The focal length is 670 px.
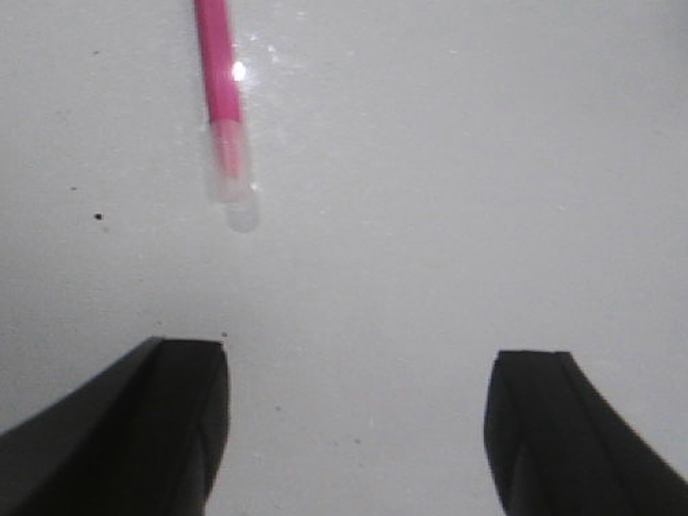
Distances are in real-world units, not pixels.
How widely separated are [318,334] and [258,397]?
0.119 feet

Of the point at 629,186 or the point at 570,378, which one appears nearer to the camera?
the point at 570,378

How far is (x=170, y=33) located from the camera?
32.8cm

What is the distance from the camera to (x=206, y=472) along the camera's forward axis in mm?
104

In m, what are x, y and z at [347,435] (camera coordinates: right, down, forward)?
(0.002, 0.074, 0.284)

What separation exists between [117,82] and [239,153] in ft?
0.226

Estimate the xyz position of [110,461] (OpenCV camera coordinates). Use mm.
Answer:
(-30, 26, 90)

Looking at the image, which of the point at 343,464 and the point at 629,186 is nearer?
the point at 343,464

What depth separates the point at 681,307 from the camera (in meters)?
0.299

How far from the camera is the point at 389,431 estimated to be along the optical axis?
28.5 centimetres

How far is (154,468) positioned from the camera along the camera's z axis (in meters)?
0.089

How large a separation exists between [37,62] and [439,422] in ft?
0.814

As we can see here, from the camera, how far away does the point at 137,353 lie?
112mm

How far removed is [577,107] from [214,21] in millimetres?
177

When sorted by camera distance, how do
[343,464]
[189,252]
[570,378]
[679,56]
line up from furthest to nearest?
[679,56] > [189,252] > [343,464] > [570,378]

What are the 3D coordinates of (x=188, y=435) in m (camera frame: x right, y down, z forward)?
(-0.021, 0.025, 0.095)

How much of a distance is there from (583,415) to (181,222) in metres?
0.237

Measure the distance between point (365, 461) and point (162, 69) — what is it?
203mm

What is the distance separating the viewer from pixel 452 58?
0.327 metres

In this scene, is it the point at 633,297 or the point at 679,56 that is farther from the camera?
the point at 679,56

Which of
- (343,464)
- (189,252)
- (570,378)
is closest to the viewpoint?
(570,378)

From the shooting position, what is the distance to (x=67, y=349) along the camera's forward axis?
0.291m

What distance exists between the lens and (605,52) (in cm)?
32.8
